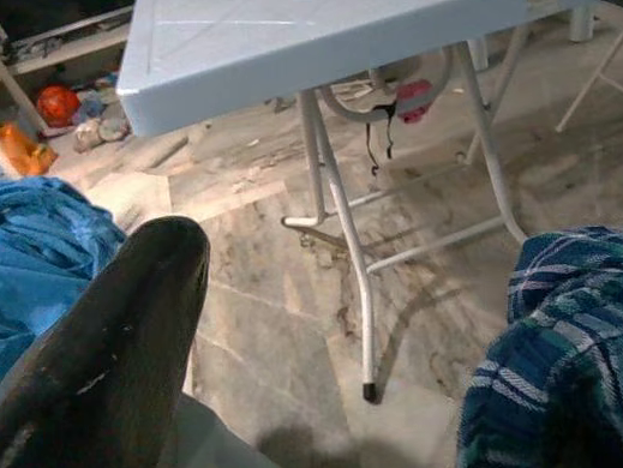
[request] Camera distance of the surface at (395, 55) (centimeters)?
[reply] 43.0 cm, roughly.
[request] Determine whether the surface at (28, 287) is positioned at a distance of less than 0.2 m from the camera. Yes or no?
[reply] No
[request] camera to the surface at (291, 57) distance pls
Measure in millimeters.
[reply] Its depth is about 415 mm.
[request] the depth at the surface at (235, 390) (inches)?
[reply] Its depth is about 41.2 in.
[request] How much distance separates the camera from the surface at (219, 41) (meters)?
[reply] It's 0.461 m away.
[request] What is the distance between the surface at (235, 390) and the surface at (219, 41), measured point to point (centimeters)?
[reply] Roughly 78.3 cm in a straight line.
